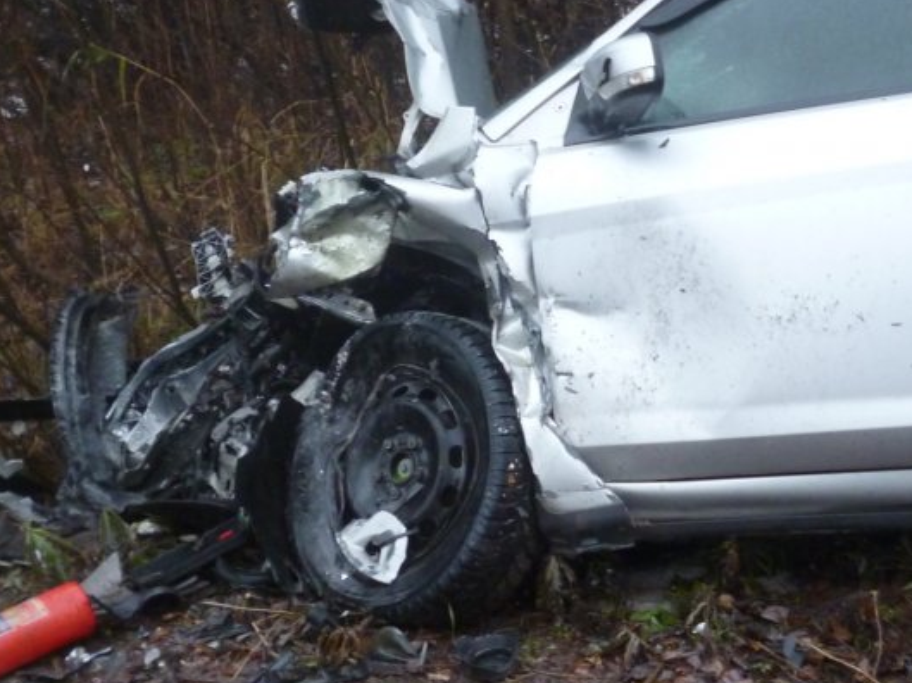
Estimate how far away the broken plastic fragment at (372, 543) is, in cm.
391.6
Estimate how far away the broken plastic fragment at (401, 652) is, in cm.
371.9
